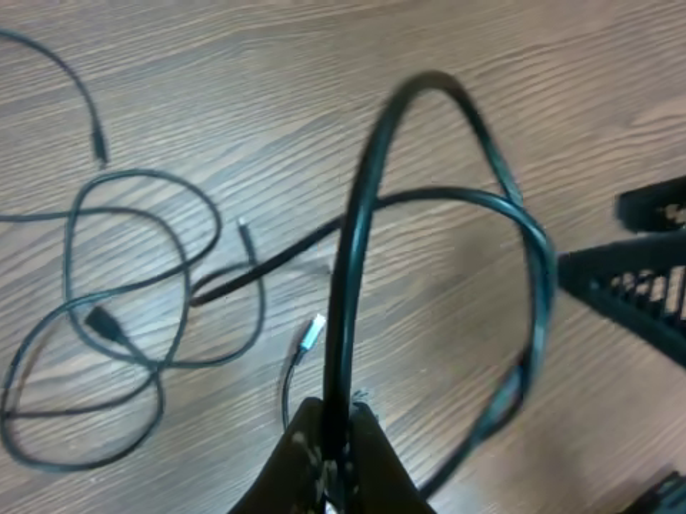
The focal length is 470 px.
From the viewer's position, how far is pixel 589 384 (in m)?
0.487

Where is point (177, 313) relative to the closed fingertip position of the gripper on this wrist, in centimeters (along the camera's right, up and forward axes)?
(-13.7, -1.4, 29.4)

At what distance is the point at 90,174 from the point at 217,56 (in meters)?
0.156

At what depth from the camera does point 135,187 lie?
0.392m

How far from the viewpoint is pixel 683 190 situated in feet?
0.771

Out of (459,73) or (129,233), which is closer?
(129,233)

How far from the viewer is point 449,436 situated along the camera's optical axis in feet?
1.441

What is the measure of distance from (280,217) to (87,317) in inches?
7.03

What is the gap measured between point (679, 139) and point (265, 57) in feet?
1.656

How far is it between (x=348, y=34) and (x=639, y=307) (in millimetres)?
392

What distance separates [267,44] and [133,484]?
40.1 centimetres

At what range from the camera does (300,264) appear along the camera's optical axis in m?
0.422

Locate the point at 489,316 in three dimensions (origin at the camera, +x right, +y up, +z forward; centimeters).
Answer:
(14.7, -6.0, 46.6)

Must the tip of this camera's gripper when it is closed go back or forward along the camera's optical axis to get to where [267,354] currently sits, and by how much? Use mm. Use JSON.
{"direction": "forward", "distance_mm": 309}

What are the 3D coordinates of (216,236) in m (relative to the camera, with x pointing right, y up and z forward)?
(-0.110, 0.018, 0.405)

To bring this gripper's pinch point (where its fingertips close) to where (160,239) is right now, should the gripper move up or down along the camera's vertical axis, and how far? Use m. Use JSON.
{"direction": "up", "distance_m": 0.049}

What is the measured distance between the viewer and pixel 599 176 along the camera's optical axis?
0.525m

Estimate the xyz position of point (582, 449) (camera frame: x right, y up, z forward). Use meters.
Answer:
(0.247, -0.198, 0.476)

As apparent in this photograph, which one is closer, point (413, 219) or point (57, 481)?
point (57, 481)

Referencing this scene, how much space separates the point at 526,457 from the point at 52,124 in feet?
1.737

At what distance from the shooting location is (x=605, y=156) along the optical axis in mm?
531

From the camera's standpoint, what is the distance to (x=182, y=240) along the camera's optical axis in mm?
397

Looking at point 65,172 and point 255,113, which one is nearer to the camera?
point 65,172

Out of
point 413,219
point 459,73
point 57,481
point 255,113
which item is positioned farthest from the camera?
point 459,73

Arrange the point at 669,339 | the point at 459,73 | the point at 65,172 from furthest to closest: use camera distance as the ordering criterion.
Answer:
the point at 459,73
the point at 65,172
the point at 669,339

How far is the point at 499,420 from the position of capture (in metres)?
0.454

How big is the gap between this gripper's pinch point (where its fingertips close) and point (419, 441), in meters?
0.370
